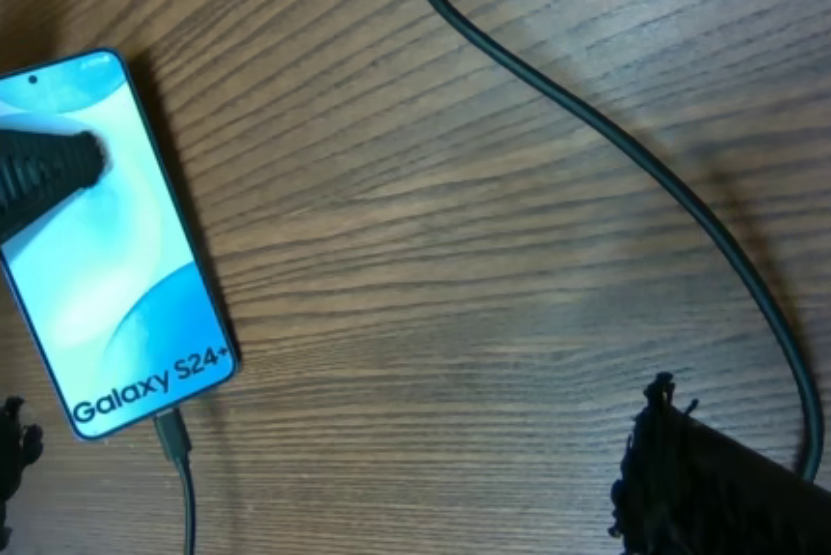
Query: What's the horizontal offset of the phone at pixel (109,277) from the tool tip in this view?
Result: left: 9.7 centimeters
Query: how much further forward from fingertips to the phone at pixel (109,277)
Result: 16.4 centimeters
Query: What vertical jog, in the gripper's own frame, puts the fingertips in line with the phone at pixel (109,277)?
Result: down: 7.2 centimeters
